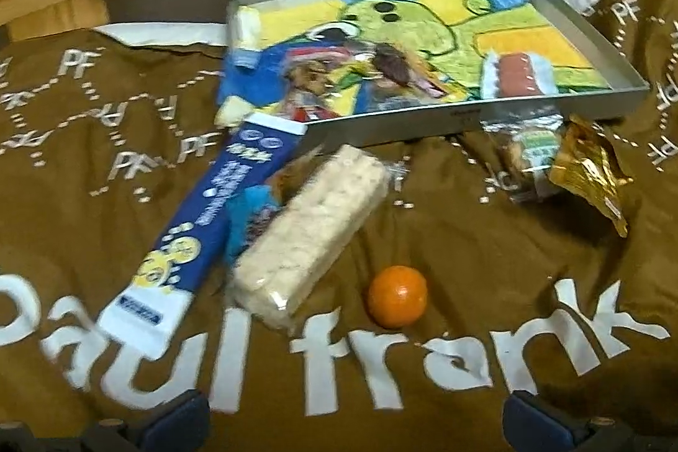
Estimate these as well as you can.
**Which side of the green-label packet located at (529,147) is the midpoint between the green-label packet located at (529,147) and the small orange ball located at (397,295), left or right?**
left

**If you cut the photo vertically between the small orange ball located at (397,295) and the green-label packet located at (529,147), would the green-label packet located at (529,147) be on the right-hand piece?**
yes

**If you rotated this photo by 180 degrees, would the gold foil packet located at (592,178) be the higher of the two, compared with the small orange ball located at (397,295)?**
no

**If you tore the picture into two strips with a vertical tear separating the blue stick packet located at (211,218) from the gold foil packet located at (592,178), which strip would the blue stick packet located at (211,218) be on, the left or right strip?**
left

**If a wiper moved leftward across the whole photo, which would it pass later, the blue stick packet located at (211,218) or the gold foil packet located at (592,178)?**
the blue stick packet

